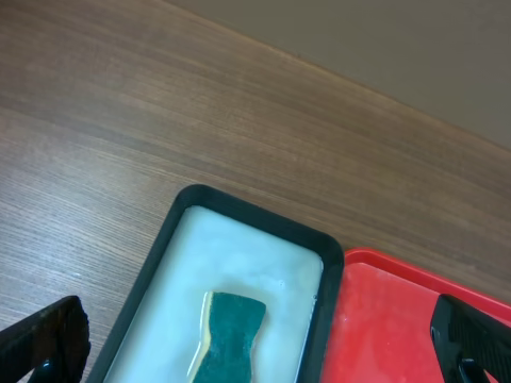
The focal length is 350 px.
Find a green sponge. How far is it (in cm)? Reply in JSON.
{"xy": [232, 312], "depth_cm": 32.5}
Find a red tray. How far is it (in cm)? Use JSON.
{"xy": [381, 350], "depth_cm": 36.9}
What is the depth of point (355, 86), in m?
0.538
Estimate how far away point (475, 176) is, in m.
0.516
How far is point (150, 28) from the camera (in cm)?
49.4
